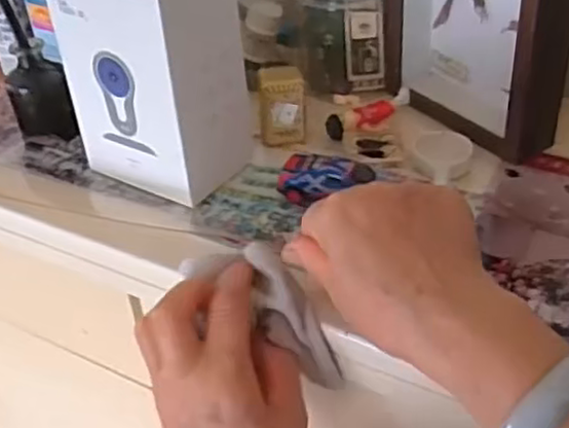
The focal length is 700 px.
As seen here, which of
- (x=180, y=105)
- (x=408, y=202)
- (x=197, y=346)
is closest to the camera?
(x=408, y=202)

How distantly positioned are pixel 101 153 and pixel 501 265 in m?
0.29

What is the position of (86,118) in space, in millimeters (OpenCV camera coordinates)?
(-138, -67, 494)

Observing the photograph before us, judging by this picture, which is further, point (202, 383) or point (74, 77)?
point (74, 77)

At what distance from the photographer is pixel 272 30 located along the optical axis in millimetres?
584

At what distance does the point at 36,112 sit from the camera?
578mm

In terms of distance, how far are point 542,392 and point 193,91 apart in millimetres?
273

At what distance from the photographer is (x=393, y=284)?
12.11 inches

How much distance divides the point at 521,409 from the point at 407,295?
0.210ft

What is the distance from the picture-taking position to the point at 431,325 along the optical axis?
29.6 cm

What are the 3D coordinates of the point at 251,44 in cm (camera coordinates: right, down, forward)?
(-2.8, -14.4, 59.3)

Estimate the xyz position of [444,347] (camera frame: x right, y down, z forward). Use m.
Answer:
(0.067, 0.056, 0.294)

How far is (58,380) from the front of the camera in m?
1.02

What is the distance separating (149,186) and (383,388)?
21.1cm

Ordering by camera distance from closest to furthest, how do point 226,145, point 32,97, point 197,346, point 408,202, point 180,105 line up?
point 408,202 < point 197,346 < point 180,105 < point 226,145 < point 32,97

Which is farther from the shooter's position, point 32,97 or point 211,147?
point 32,97

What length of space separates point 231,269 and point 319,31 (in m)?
0.24

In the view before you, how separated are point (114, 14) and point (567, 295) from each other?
0.31 m

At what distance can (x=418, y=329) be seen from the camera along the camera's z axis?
0.30 metres

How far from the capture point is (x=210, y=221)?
0.47 metres

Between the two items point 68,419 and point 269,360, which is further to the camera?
point 68,419

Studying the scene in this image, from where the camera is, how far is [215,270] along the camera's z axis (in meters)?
0.41

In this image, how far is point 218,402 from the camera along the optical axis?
359mm
